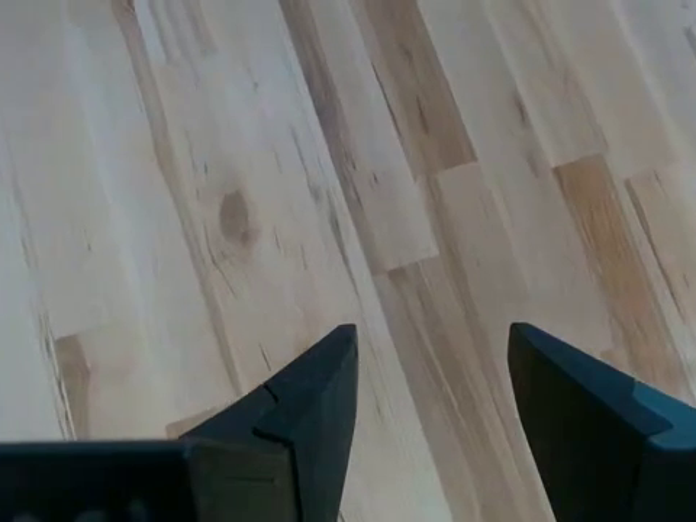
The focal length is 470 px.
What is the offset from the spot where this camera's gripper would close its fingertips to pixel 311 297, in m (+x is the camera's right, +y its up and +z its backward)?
(-0.042, -0.003, -0.168)

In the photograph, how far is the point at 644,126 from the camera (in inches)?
11.63

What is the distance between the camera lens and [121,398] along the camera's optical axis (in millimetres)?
266

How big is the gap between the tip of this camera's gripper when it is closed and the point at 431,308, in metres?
0.170

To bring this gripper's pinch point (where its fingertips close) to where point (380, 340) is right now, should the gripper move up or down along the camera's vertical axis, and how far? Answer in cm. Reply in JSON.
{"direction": "down", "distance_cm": 2.7}

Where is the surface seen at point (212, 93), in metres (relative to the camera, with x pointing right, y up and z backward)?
(-0.082, 0.103, -0.298)

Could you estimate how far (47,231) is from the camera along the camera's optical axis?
0.925ft

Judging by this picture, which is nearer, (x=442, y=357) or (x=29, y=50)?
(x=442, y=357)

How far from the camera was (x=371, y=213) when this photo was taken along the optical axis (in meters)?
0.284

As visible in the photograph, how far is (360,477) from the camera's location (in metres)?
0.258

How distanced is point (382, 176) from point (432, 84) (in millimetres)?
71

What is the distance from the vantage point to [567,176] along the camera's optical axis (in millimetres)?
289

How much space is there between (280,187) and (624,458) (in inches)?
9.87

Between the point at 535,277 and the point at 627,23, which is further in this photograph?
the point at 627,23

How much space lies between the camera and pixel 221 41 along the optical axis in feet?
0.997

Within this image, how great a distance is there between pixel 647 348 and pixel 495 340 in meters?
0.097

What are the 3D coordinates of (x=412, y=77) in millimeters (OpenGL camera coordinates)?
(42, 119, -300)

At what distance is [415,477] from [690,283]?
0.211m

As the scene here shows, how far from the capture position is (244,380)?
26.7cm

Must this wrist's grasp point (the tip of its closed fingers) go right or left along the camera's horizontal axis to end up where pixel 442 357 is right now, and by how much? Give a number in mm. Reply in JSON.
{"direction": "right", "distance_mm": 34}

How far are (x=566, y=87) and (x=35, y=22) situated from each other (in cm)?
33.7

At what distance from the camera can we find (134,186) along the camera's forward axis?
287 mm

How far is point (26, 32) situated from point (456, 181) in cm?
27.7

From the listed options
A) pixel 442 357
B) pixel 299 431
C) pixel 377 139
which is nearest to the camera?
pixel 299 431

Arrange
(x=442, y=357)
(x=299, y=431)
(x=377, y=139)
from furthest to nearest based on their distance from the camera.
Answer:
(x=377, y=139)
(x=442, y=357)
(x=299, y=431)

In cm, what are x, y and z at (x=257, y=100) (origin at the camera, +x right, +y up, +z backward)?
(-5.5, 9.9, -29.7)

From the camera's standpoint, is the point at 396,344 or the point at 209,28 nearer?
the point at 396,344
